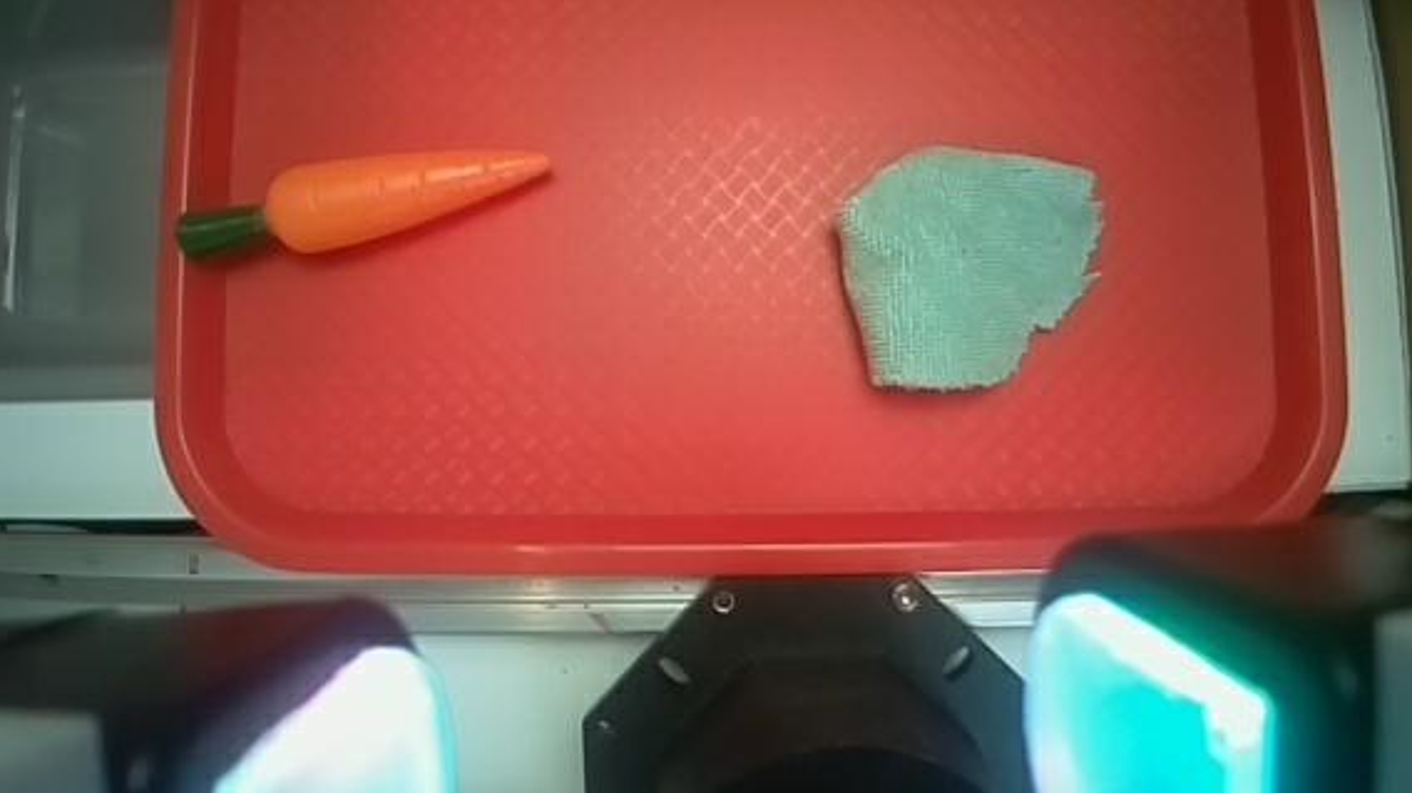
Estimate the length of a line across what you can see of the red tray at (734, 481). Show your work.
Real span ~ 41.6 cm
Opposite edges: (167, 166), (1328, 166)
Apparent span = 1328 - 167 = 1161 px
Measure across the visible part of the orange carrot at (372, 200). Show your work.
Real span ~ 12.8 cm
Opposite edges: (174, 231), (548, 173)
Apparent span = sqrt((548 - 174)**2 + (231 - 173)**2) = 378 px
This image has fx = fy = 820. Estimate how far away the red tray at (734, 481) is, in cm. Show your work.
Depth = focal length * real span / apparent span = 820 * 41.6 / 1161 = 29.4 cm
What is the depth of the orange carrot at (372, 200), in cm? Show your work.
Depth = focal length * real span / apparent span = 820 * 12.8 / 378 = 27.8 cm
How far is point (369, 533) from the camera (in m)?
0.273
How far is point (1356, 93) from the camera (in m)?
0.310
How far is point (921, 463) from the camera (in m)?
0.290
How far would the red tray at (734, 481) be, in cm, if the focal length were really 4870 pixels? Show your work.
Depth = focal length * real span / apparent span = 4870 * 41.6 / 1161 = 174.5 cm
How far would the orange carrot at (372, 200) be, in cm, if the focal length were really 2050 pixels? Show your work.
Depth = focal length * real span / apparent span = 2050 * 12.8 / 378 = 69.4 cm
